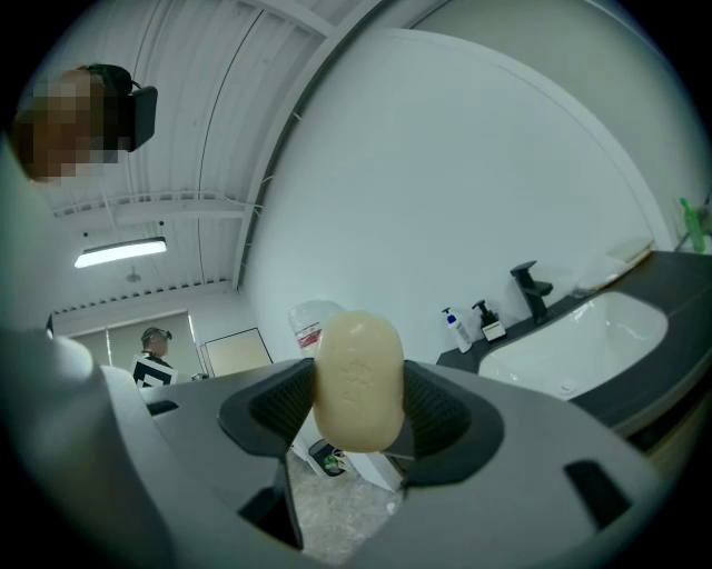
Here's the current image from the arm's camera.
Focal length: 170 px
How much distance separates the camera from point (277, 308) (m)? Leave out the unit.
1.754
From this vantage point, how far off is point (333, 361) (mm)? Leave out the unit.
91
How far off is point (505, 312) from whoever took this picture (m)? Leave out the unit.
0.458
